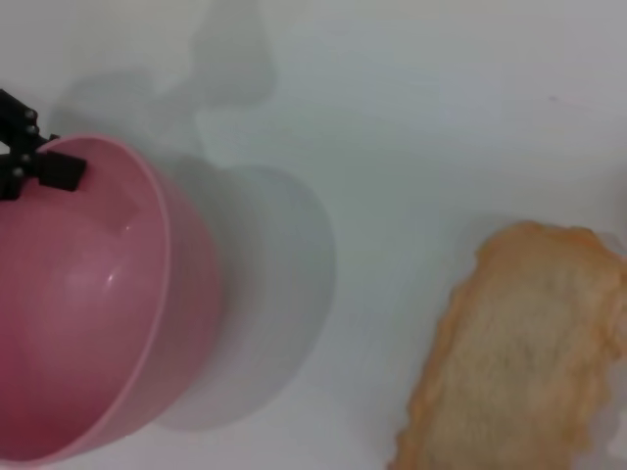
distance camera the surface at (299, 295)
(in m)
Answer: 0.286 m
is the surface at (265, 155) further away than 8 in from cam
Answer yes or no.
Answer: yes
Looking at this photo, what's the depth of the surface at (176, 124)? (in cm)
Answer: 37.0 cm
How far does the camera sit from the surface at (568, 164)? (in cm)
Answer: 25.1 cm
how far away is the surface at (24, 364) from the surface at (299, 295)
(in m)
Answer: 0.137 m
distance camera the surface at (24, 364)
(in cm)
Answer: 28.9 cm
